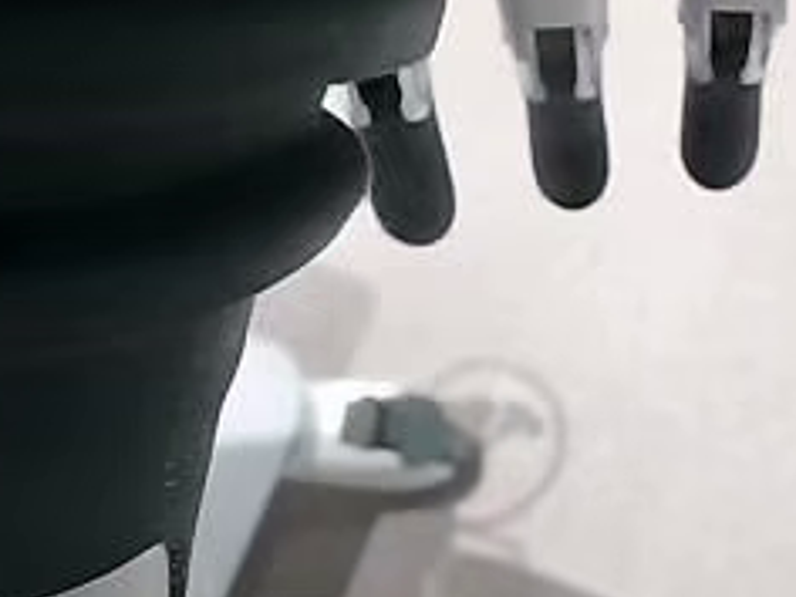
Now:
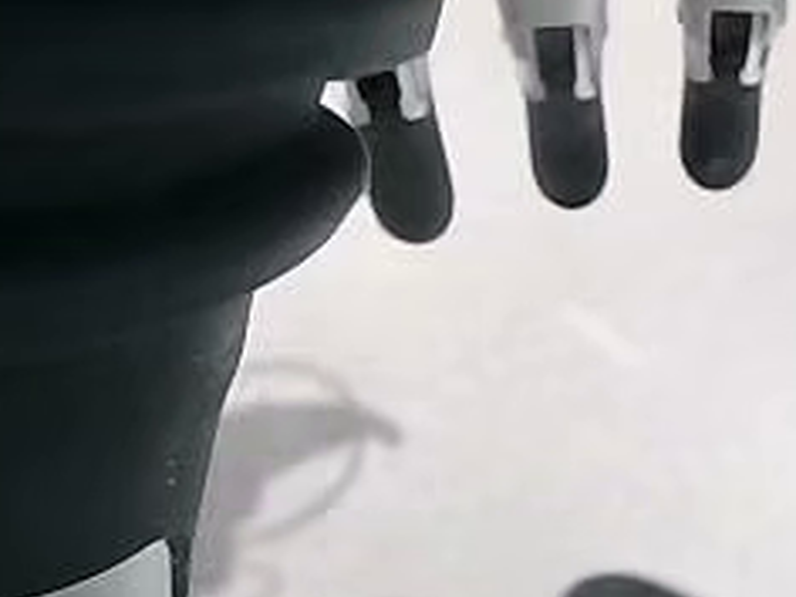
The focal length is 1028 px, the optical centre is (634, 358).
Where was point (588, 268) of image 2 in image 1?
out of view
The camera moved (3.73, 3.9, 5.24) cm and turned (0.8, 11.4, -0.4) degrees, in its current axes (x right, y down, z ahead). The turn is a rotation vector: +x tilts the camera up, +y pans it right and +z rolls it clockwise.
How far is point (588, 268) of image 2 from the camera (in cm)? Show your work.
Same point in image 1: out of view, so can't triangulate
Depth ~ 53.4 cm
